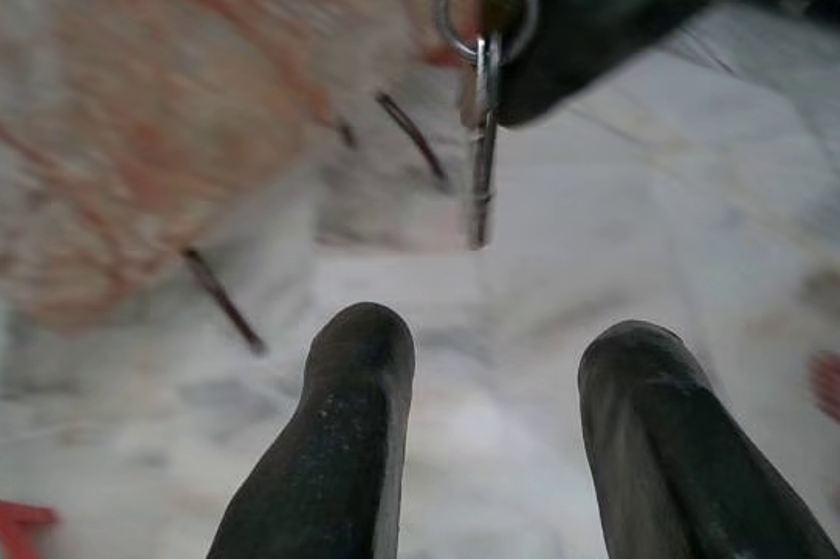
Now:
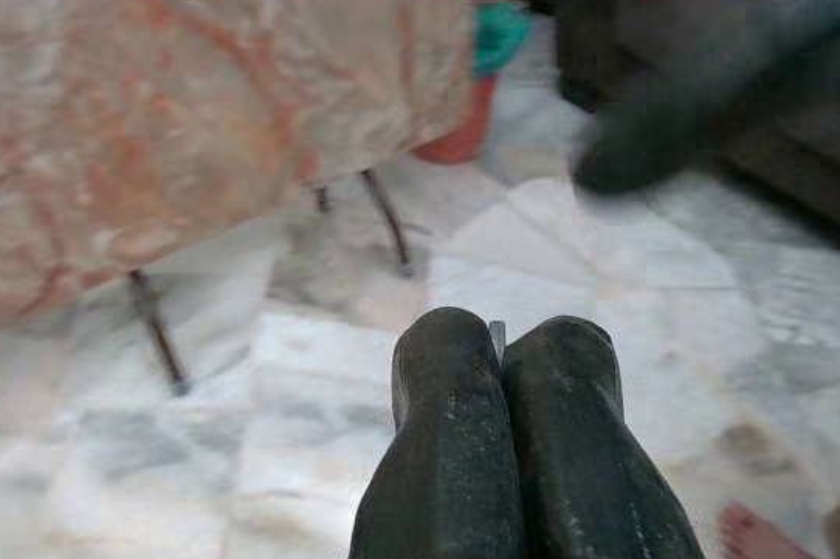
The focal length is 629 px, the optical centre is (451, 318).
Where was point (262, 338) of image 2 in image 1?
[320, 284]
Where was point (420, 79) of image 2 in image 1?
out of view
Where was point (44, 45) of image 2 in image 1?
[37, 51]
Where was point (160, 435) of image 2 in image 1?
[250, 394]
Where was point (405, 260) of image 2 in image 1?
[441, 175]
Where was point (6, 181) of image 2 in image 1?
[48, 193]
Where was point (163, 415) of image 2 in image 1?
[248, 376]
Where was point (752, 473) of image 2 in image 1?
[839, 318]
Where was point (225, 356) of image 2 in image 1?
[291, 310]
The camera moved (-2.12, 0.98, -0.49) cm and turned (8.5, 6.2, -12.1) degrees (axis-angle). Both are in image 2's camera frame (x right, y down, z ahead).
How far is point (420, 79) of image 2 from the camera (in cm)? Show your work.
Match in image 1: out of view, so can't triangulate
Depth: about 104.7 cm
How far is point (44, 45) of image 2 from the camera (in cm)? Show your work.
Match in image 1: (37, 51)
Lens distortion: small
Without the rotation = (37, 51) rotated by (-8.5, -6.2, 12.1) degrees = (21, 53)
Disparity in x = 21 - 44 = -23 px
Pixels from centre = 21 - 451 = -430 px
Depth = (focal length * move right - pixels from centre * move ahead) / disparity = (629 * (-2.12) - (-430) * (-0.49)) / (-23) = (-1333.48 - 210.7) / (-23) = -1544.18 / (-23) = 67.1 cm
